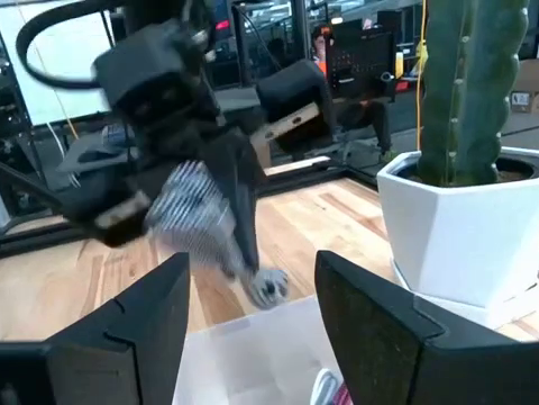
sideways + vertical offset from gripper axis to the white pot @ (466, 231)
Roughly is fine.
Right 19 cm, then down 7 cm.
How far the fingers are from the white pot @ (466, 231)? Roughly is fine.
28 cm.
